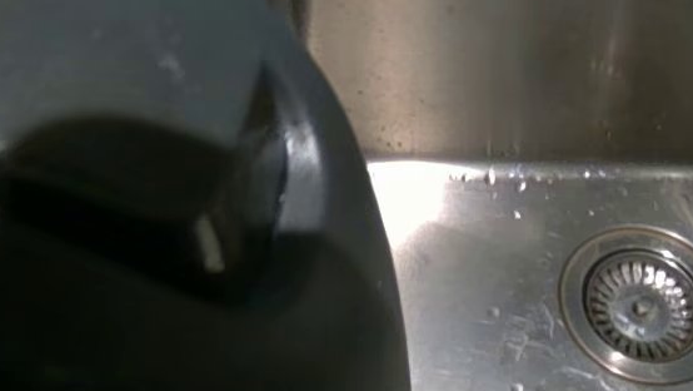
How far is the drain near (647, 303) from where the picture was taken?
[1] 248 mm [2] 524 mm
[2]
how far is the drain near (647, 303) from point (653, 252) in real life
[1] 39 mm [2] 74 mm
[1]
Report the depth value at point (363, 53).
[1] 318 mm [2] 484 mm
[2]
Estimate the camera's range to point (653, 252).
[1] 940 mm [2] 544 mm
[2]
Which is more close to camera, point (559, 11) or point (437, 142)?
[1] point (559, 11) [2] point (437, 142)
[1]
